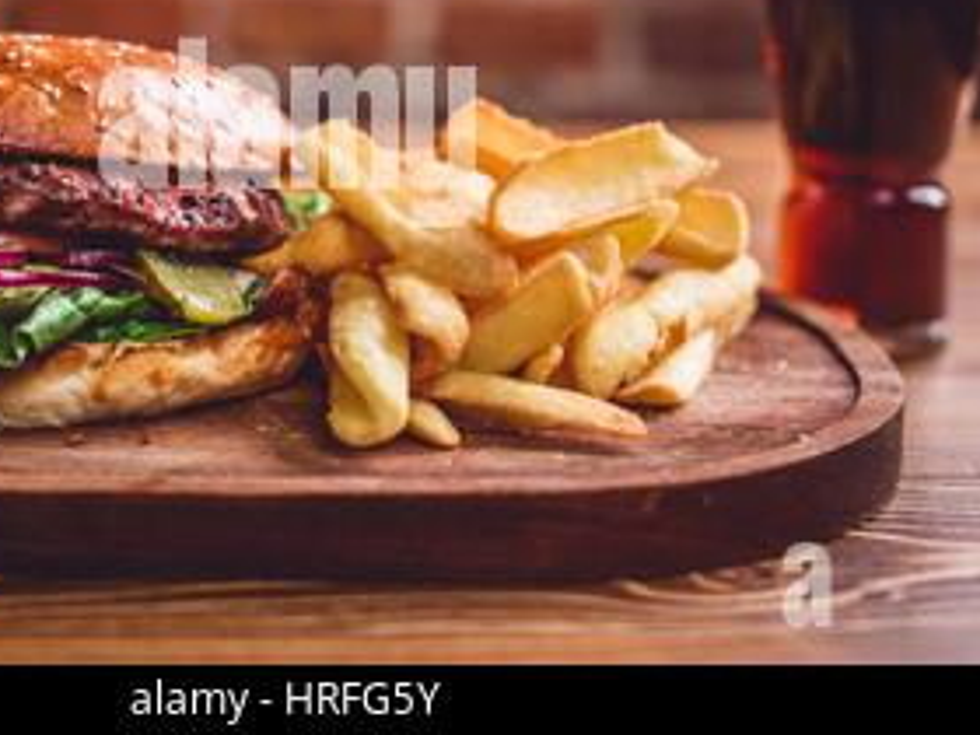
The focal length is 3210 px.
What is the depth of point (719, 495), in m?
0.655
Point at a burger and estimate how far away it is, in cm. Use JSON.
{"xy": [40, 232], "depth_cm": 71.4}
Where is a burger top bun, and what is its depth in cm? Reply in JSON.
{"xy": [33, 106], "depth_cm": 71.5}
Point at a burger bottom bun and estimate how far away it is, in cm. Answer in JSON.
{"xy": [47, 379], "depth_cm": 69.2}
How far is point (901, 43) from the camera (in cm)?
80.5
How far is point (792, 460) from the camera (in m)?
0.667
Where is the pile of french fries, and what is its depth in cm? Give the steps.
Position in the image: (519, 278)
Edge pixels: (257, 267), (757, 271)
Apparent span = √((757 - 257)² + (271 - 267)²) = 500 px
Real span ≈ 11.1 cm
Distance from the camera = focal length · real span / apparent span = 3210 · 11.1 / 500 = 71.3 cm
